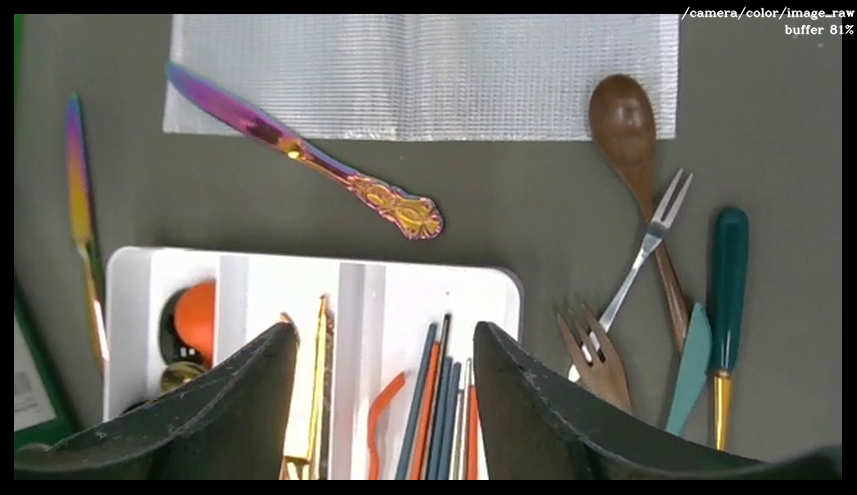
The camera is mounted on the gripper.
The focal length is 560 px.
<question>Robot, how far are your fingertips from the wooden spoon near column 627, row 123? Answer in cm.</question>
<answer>21.0</answer>
